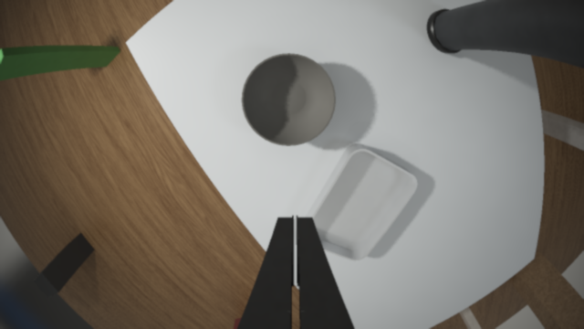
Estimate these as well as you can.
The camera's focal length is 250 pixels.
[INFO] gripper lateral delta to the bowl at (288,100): left 0.9 cm
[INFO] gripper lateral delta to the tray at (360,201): right 14.0 cm
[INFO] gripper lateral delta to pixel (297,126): right 0.5 cm
